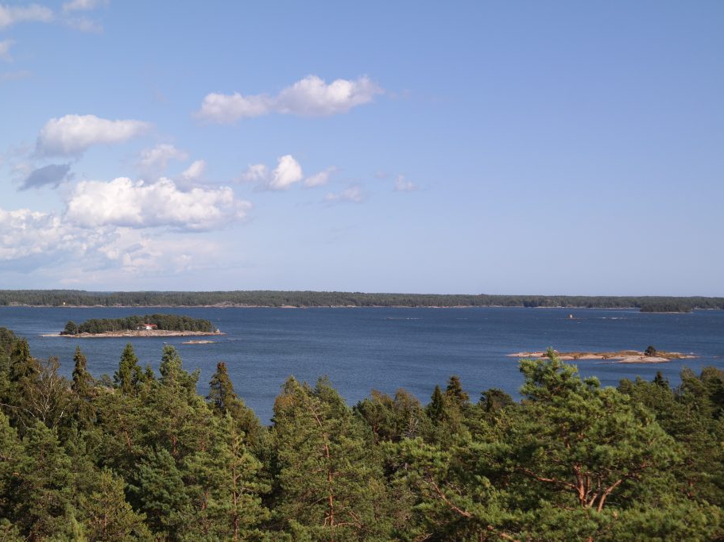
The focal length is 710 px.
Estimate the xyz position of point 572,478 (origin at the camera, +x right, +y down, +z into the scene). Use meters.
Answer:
(4.09, 4.05, 13.75)

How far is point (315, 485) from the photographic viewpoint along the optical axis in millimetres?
20856

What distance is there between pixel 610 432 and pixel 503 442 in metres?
2.60

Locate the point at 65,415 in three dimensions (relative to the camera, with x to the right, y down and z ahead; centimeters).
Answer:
(-1605, 784, 3828)

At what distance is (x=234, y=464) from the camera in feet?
65.4

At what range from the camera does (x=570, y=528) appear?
11.7 metres

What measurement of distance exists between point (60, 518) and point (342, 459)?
27.1 ft

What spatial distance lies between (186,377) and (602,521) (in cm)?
2362

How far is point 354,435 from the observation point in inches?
1174

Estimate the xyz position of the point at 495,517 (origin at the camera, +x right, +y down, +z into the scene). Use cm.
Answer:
(245, 454, 1298)

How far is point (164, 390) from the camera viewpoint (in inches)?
1000

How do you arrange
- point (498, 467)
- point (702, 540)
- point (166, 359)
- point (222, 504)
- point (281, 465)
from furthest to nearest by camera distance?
1. point (166, 359)
2. point (281, 465)
3. point (222, 504)
4. point (498, 467)
5. point (702, 540)

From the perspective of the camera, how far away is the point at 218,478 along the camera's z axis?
19.2 m

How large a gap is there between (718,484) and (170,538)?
14898mm

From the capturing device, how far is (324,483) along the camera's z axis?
831 inches

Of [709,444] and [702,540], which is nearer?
[702,540]

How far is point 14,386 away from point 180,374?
51.9 ft

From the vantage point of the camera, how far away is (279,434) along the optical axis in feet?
88.6

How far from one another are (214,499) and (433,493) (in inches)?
281

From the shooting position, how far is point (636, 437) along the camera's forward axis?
42.1ft

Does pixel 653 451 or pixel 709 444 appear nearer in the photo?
pixel 653 451

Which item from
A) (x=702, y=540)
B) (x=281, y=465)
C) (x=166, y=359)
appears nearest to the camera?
(x=702, y=540)

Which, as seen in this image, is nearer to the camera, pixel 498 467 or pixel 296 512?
pixel 498 467
